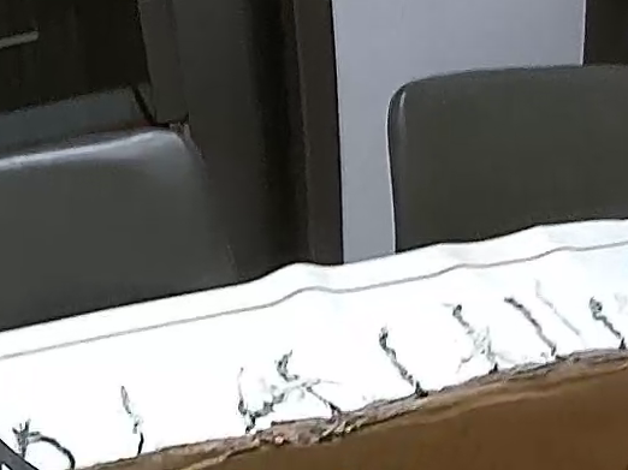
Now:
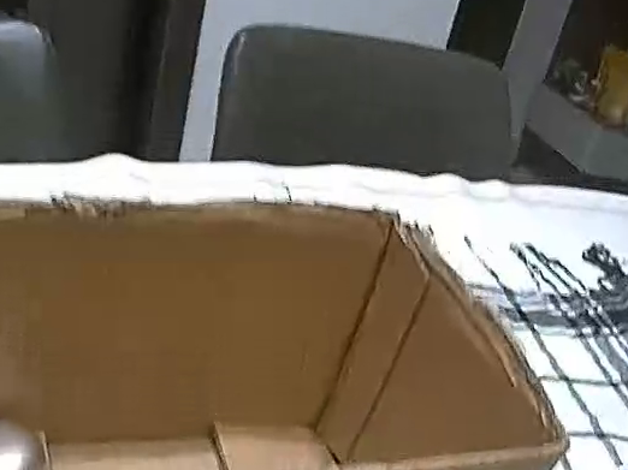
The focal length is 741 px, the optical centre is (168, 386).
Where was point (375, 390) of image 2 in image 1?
out of view
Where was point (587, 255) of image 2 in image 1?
out of view
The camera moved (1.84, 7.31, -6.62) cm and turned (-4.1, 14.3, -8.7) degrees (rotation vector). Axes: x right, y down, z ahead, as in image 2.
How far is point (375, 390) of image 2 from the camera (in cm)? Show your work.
Match in image 1: out of view, so can't triangulate
Estimated depth ~ 35.2 cm
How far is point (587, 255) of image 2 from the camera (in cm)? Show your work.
Match in image 1: out of view, so can't triangulate
Estimated depth ~ 65.1 cm
